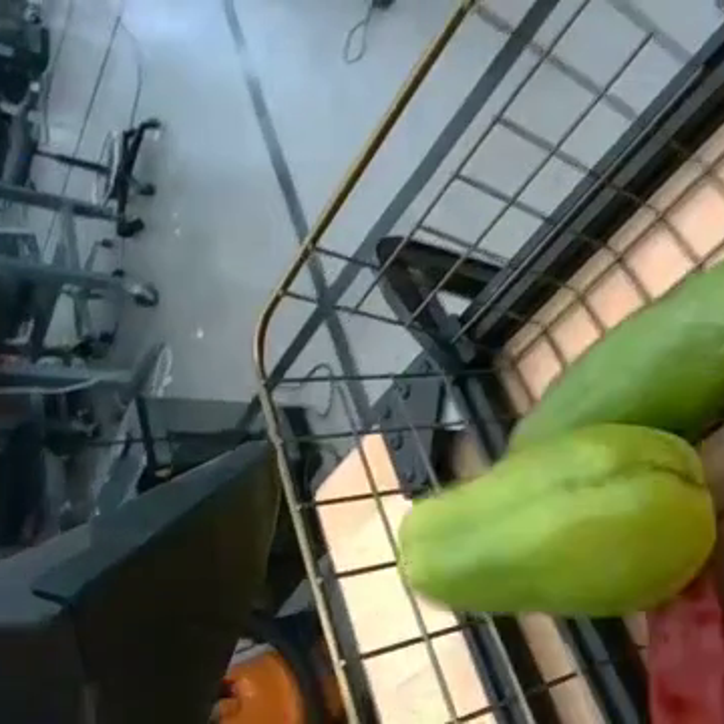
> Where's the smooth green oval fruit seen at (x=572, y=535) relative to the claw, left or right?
Right
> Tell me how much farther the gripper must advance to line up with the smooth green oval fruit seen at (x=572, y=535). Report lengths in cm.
~7.9 cm
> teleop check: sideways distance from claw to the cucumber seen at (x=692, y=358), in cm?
6.9 cm right
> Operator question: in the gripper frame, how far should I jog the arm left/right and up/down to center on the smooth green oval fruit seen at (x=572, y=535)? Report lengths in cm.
2.8 cm right, 6.4 cm down
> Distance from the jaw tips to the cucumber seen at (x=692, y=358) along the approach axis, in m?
~0.106 m
